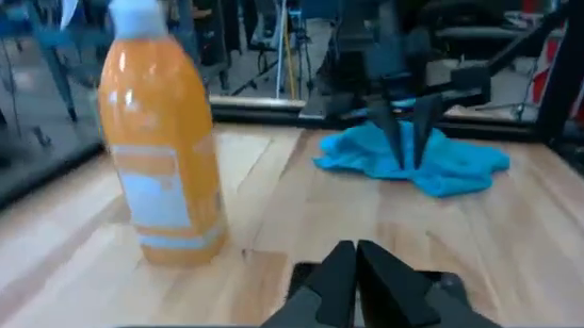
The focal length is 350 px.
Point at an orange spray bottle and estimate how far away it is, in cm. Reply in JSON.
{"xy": [163, 160], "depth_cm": 26.0}
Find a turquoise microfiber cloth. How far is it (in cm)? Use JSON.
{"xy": [461, 165], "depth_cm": 50.7}
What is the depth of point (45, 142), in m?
2.638
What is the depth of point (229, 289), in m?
0.306
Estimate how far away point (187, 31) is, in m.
2.721
